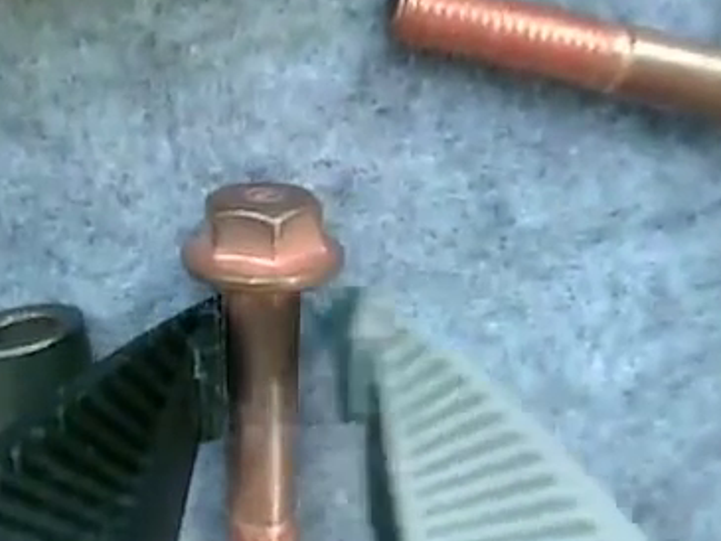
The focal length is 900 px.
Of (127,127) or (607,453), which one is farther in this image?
(607,453)

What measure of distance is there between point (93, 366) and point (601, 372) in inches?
2.75

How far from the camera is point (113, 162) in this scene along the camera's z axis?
106 millimetres

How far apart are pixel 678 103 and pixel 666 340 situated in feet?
0.118

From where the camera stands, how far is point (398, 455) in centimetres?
9.5

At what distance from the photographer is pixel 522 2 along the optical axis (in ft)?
0.342

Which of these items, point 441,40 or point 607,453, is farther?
point 607,453

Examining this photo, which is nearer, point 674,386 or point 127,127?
point 127,127

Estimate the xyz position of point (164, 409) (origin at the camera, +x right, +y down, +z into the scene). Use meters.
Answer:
(-0.022, 0.016, 0.101)

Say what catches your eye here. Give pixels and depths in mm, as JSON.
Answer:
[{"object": "copper bolt", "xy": [259, 249], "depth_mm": 100}, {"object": "loose short sleeve", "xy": [16, 362], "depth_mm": 106}, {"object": "grey carpet", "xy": [585, 310], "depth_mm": 128}]

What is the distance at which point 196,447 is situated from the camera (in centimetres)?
11.4

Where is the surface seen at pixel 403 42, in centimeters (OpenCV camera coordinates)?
(0.5, -2.7, 10.4)

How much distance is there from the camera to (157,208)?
110 millimetres

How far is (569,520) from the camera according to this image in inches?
3.49

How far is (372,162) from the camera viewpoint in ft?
0.371

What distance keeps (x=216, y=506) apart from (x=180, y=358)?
0.032 m

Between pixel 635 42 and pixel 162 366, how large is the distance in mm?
67

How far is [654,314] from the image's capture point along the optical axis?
130mm
